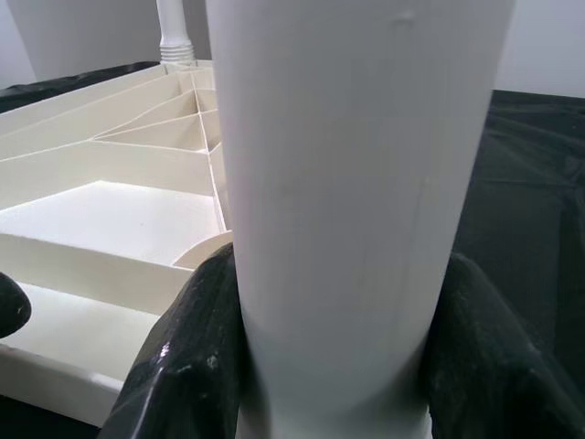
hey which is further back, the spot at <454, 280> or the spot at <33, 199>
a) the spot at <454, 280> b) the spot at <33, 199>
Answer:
b)
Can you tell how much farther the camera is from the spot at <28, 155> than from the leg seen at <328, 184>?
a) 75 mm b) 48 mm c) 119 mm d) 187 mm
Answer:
d)
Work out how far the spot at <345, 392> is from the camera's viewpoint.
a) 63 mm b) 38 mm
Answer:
a)
